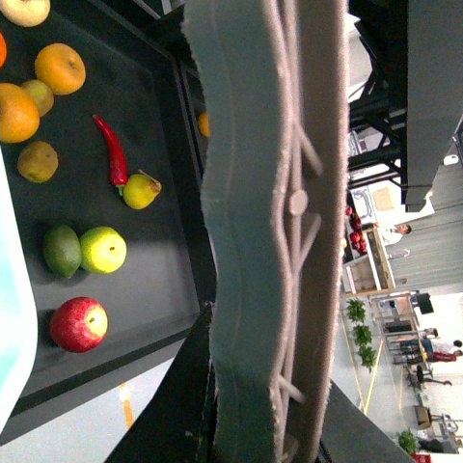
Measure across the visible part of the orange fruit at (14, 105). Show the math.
Actual size ≈ 7.8 cm
Opposite edges: (9, 82), (22, 141)
Size in pixels = √((22 - 9)² + (141 - 82)²) = 60 px
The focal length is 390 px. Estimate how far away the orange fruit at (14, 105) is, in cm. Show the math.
Distance from the camera = focal length × actual size / size in pixels = 390 × 7.8 / 60 = 50.7 cm
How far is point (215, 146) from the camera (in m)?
0.066
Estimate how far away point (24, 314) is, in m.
0.233
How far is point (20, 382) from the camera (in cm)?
22.0
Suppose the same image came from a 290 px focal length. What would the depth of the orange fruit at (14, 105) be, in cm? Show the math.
Distance from the camera = focal length × actual size / size in pixels = 290 × 7.8 / 60 = 37.7 cm
